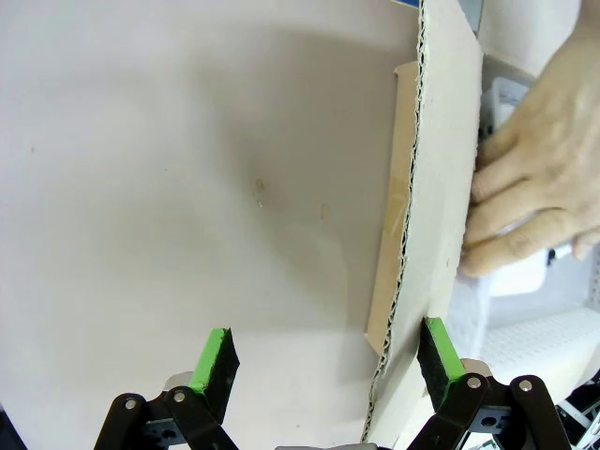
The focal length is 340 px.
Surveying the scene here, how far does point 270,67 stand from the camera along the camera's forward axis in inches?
9.31

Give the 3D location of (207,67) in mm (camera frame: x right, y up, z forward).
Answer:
(-68, 120, 226)

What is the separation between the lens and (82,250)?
24.0cm

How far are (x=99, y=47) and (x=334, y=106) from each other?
0.192 meters

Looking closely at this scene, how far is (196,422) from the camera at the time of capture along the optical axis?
82mm

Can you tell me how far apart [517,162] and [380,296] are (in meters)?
0.176

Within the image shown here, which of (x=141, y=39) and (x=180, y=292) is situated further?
(x=180, y=292)

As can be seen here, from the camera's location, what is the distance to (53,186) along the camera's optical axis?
0.722 feet

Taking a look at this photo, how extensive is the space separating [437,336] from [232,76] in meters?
0.218

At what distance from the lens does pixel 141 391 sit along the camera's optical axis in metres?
0.288

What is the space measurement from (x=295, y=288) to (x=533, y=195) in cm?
20.2

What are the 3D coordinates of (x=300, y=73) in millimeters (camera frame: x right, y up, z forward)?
(0, 120, 243)

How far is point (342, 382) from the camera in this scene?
33.9cm

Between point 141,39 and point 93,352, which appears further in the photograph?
point 93,352

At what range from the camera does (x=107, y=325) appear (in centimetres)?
26.2

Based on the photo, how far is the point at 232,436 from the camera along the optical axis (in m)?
0.332

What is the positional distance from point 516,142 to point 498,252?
0.071 metres

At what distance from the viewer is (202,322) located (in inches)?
11.09

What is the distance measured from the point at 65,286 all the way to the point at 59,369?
0.334 feet

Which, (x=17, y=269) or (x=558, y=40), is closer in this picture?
(x=17, y=269)

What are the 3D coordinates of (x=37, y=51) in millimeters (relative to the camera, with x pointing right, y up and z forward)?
(-210, 143, 185)
